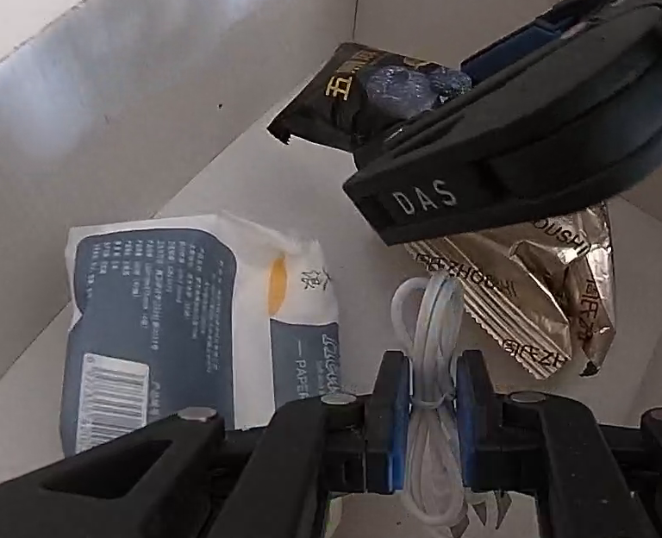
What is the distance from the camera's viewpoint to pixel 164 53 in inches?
8.30

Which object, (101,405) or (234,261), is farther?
(234,261)

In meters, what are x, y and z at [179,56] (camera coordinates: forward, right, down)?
(0.219, -0.056, -0.074)

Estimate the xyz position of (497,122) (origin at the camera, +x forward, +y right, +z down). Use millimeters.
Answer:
(107, 29, -25)

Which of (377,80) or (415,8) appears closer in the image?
(377,80)

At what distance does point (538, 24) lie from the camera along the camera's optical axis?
19.2 centimetres

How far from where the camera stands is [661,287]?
25.4 cm

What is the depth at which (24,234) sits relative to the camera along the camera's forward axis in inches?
7.86

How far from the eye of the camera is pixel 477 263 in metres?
0.219

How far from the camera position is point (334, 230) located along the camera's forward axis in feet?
0.866

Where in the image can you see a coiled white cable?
[434, 398]

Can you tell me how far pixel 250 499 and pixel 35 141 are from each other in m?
0.150

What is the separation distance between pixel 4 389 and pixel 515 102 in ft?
0.686

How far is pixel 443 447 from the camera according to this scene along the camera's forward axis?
0.137 m

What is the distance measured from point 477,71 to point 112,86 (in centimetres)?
12.5

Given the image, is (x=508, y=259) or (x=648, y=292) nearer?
(x=508, y=259)

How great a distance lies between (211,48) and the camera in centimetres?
23.2

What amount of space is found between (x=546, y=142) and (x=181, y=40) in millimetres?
157
